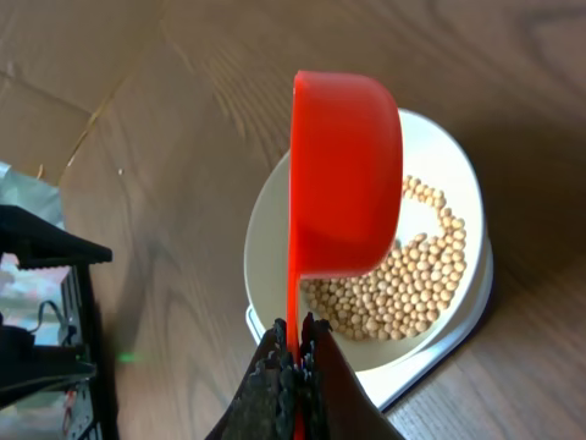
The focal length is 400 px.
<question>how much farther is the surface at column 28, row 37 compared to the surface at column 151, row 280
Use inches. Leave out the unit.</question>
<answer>7.6</answer>
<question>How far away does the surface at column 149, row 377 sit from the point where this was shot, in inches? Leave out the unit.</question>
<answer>19.7</answer>
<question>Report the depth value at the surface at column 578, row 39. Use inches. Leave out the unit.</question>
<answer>11.3</answer>
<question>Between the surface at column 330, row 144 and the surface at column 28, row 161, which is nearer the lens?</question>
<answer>surface at column 330, row 144</answer>
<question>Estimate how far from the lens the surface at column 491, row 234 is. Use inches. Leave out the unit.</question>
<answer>11.3</answer>
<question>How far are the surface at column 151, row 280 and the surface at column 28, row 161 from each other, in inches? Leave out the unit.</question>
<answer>23.1</answer>
